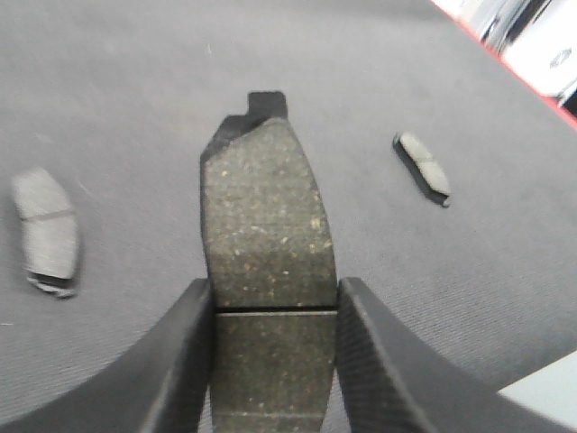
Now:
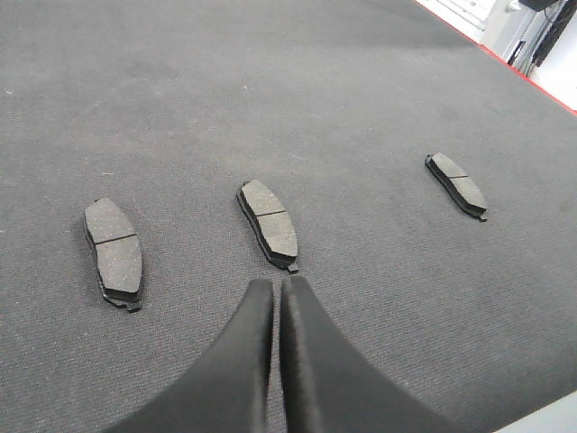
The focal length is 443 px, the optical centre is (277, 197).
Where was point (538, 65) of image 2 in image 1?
[511, 43]
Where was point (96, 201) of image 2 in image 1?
[30, 171]
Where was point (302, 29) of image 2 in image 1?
out of view
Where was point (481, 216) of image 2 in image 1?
[444, 203]
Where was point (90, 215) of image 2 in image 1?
[22, 187]
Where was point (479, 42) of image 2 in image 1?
[455, 18]
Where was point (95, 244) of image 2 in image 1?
[24, 221]
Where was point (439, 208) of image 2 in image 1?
[403, 192]
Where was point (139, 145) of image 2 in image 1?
[84, 108]
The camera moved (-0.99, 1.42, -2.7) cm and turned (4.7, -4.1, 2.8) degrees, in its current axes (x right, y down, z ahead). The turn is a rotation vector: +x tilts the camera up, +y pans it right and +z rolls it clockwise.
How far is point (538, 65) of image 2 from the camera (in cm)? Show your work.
In image 1: (511, 43)
Lens distortion: small
Without the rotation = (511, 43) rotated by (-4.7, 4.1, -2.8) degrees = (539, 65)
Parallax in x = 539 - 538 = 1 px, too small to triangulate
Depth ≈ 99.2 cm
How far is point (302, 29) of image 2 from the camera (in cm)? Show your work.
In image 1: out of view, so can't triangulate
Depth ≈ 80.8 cm
